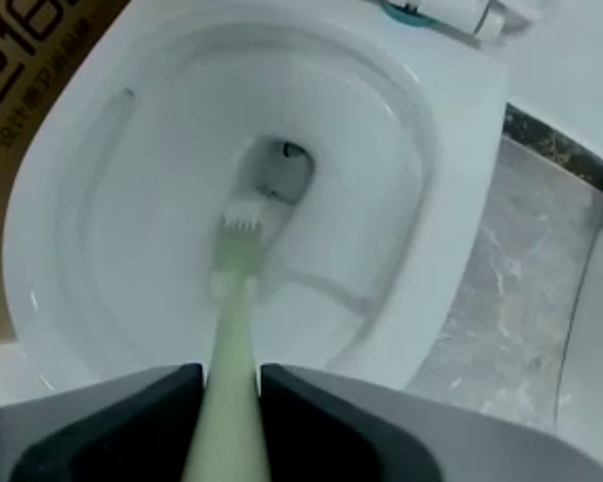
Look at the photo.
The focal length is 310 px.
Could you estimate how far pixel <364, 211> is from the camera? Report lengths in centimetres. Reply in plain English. Pixel <364, 211> appears at a camera distance of 33.3cm.
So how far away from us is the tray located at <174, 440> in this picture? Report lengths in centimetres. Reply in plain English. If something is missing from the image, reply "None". None
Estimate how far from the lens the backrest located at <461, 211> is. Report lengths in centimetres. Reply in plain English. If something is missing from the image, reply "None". None
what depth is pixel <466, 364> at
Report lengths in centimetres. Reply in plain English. Measured from the camera, pixel <466, 364> is 57.3cm away.
